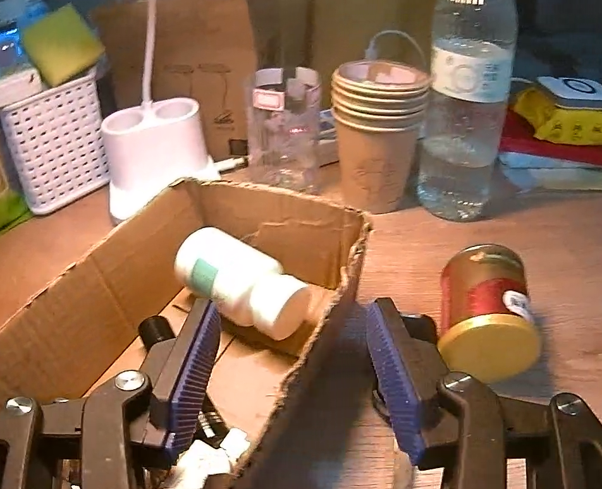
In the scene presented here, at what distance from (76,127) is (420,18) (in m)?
0.371

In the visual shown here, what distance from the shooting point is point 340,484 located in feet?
0.535

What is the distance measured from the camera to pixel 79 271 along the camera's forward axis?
18.4cm

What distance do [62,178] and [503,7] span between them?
1.281 feet

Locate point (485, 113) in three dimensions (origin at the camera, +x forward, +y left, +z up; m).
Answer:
(0.245, -0.133, 0.091)

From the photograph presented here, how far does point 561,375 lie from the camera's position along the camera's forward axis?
0.636 ft

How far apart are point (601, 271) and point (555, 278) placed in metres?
0.052

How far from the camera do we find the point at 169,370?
0.275 feet

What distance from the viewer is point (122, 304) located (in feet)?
0.696

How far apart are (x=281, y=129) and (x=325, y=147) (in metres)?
0.076

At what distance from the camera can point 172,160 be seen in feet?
1.069

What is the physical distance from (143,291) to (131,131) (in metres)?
0.147

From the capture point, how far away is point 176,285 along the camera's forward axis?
0.825ft

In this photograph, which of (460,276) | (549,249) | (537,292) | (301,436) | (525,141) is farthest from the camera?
(525,141)

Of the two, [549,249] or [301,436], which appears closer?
[301,436]

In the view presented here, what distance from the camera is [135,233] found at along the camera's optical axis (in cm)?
21.4

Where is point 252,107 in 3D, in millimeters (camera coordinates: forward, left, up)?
(276, 36, 102)

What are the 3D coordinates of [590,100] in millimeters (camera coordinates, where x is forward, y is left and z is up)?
(303, -304, 140)

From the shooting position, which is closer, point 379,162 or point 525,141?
point 379,162

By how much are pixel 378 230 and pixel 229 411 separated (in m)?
0.181

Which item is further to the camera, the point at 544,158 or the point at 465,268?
the point at 544,158

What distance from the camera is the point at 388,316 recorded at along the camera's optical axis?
10.6cm

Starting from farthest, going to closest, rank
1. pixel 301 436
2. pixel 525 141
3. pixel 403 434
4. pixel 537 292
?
pixel 525 141, pixel 537 292, pixel 301 436, pixel 403 434
